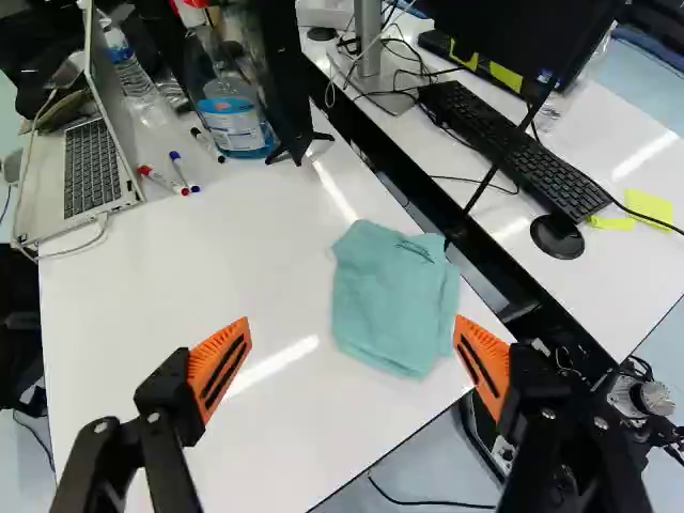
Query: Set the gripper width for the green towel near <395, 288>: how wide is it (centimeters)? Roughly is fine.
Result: 18 centimeters
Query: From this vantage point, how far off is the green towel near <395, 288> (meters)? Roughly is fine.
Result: 0.36 meters
